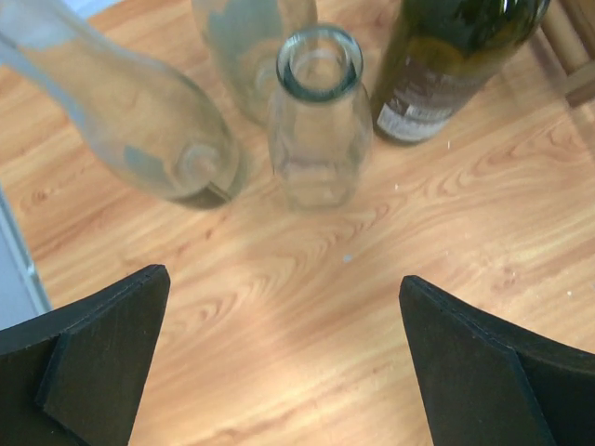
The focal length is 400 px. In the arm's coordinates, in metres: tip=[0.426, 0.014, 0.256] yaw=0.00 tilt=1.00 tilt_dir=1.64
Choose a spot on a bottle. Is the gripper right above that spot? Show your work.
Bottle: pixel (147, 118)
Going straight down, the gripper lands at: (311, 278)
Gap right in the picture: about -0.080 m
Gap up in the picture: about 0.083 m
Picture right, in the arm's axes = (cos(yaw), sin(yaw)) = (cos(0.00), sin(0.00)) = (1.000, 0.000)
Picture up, in the arm's axes = (-sin(yaw), cos(yaw)) = (0.000, 1.000)
Move = gap right * picture right + gap up * picture up = -0.080 * (1.000, 0.000) + 0.083 * (0.000, 1.000) = (-0.080, 0.083) m
Goal = tip + move = (0.426, 0.014) + (-0.080, 0.083) = (0.346, 0.097) m
Distance to move = sqrt((-0.080)^2 + 0.083^2) = 0.115 m
Lined up (within 0.02 m)? 0.115 >= 0.02, so no
